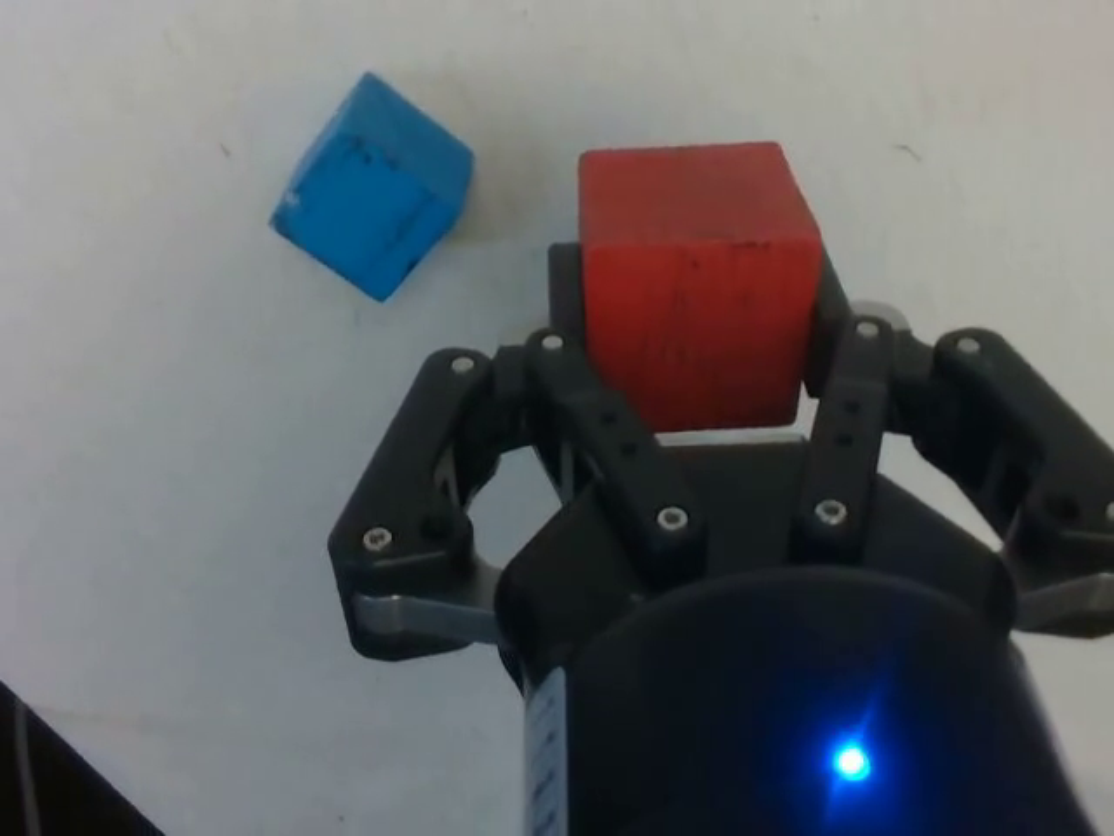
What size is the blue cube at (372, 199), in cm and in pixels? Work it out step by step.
True size ~ 6.7 cm
Edge pixels: (326, 265), (430, 119)
Size in the image = sqrt((430 - 326)**2 + (265 - 119)**2) = 179 px
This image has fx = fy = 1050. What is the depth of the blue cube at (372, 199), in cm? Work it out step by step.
Depth = focal length * true size / size in the image = 1050 * 6.7 / 179 = 39.3 cm
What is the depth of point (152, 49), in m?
0.384
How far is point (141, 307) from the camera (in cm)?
45.2
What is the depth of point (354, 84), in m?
0.391
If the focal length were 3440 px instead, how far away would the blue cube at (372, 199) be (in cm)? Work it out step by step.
Depth = focal length * true size / size in the image = 3440 * 6.7 / 179 = 128.8 cm
